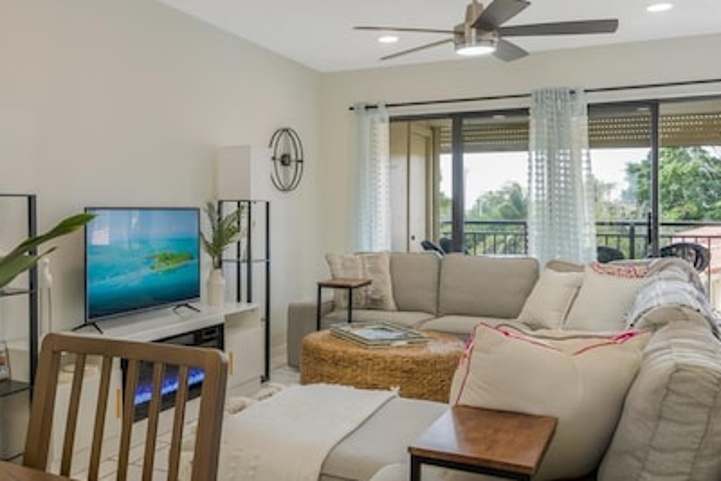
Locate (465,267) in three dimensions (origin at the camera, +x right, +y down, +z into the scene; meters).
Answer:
(0.81, 0.21, 5.70)

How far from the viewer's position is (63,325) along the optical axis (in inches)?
149

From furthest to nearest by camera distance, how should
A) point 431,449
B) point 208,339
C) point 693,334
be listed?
1. point 208,339
2. point 693,334
3. point 431,449

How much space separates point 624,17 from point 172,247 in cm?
351

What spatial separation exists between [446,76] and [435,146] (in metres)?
0.76

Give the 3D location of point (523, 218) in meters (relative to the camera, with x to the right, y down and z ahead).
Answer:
(1.46, -0.20, 6.63)

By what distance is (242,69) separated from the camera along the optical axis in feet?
18.0

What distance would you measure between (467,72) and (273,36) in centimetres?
190

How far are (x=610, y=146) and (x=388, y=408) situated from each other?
419cm

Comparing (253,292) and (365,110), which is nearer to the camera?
(253,292)

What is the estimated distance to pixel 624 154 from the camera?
6203 millimetres

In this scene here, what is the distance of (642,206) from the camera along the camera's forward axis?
6196 mm

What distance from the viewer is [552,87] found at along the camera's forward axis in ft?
20.1

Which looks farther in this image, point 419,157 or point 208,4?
point 419,157

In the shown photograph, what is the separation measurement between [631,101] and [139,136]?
3991 millimetres

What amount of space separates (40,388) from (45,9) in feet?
9.43

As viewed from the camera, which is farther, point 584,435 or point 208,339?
point 208,339

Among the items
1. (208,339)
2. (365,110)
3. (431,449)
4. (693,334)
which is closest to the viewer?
(431,449)

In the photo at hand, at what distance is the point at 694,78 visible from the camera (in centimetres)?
578

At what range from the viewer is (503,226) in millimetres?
6667

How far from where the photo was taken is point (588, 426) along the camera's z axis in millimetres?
1909

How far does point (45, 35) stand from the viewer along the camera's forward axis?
358 cm

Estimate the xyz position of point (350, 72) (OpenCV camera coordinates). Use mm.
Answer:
(-103, -1613, 6825)
